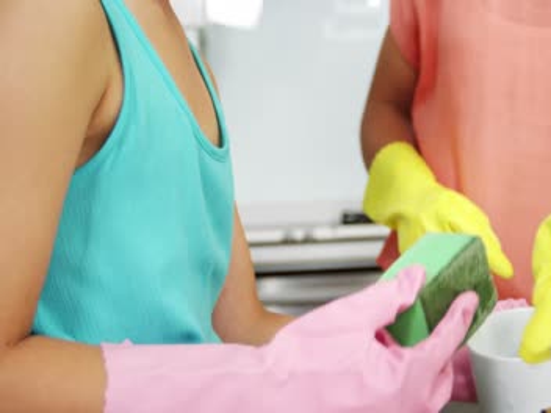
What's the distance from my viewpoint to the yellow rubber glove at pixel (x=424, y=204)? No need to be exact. 148 centimeters or so.
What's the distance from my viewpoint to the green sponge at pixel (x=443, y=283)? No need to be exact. 108 centimeters or so.
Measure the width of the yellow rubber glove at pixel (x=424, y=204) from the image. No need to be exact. My estimate is 9 centimeters.
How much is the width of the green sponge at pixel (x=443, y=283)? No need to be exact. My estimate is 9 centimeters.
